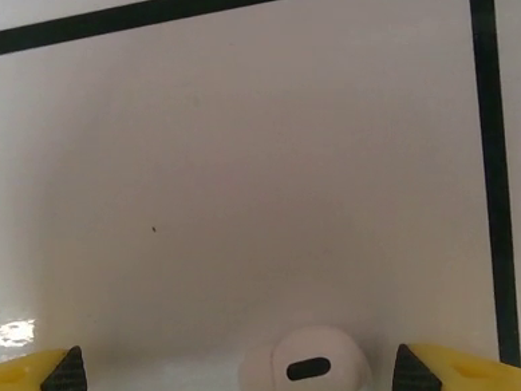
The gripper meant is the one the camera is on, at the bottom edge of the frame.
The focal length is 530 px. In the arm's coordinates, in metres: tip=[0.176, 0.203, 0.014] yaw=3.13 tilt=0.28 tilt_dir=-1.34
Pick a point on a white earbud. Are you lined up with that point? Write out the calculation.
White earbud: pixel (314, 375)
Where the gripper would land: (239, 355)
Gap right in the image ≈ 0.014 m
Gap up in the image ≈ 0.001 m
Image right, in the arm's axes = (cos(yaw), sin(yaw)) = (cos(3.13), sin(3.13)) = (-1.000, 0.012)
Image up, in the arm's axes = (-sin(yaw), cos(yaw)) = (-0.012, -1.000)
Move = gap right * image right + gap up * image up = 0.014 * (-1.000, 0.012) + 0.001 * (-0.012, -1.000) = (-0.014, -0.001) m
Goal = tip + move = (0.176, 0.203) + (-0.014, -0.001) = (0.162, 0.202) m
Length of the move = sqrt((-0.014)^2 + (-0.001)^2) = 0.014 m
Lined up (within 0.02 m)? 0.014 < 0.02, so yes
